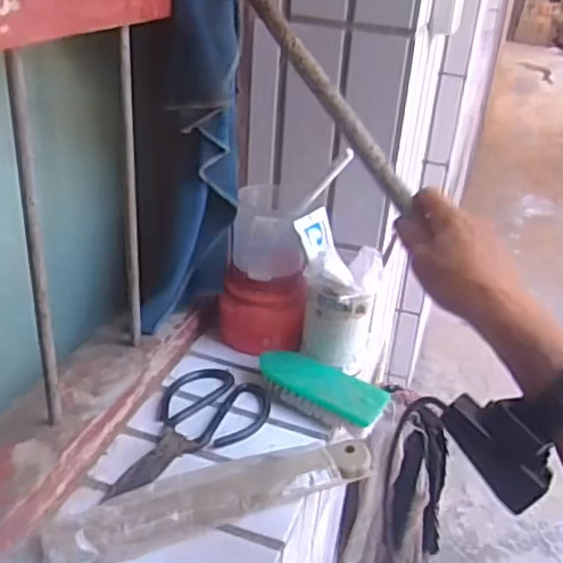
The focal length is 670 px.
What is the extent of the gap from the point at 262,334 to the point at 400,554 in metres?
0.464

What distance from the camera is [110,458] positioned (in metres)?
0.615

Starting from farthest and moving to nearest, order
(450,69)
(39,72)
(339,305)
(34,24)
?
(450,69)
(339,305)
(39,72)
(34,24)

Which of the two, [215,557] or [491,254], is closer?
[491,254]

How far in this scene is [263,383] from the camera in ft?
2.324

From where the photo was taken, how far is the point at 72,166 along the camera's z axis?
67.4cm

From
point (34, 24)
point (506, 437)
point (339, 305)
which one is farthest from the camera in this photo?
point (339, 305)

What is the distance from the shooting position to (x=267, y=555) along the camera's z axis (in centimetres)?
53.9

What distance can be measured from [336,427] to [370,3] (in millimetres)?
421

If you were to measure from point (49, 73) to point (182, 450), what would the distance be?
36.6cm

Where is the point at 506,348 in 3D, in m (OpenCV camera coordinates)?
(0.134, 0.040, 0.394)

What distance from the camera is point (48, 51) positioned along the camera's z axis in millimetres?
608

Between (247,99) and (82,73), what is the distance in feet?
0.594

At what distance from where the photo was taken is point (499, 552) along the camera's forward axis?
78.21 inches

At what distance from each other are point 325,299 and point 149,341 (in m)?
0.192

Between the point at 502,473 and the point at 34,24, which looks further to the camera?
the point at 34,24

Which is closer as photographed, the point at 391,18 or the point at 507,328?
the point at 507,328

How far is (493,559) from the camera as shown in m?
1.982

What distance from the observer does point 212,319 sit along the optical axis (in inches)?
30.82

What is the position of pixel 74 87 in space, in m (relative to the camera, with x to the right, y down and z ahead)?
(-0.197, -0.185, 0.645)

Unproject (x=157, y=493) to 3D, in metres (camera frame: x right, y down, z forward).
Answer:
(-0.101, 0.173, 0.556)

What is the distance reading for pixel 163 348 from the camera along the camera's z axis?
715mm

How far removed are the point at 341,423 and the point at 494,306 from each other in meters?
0.301
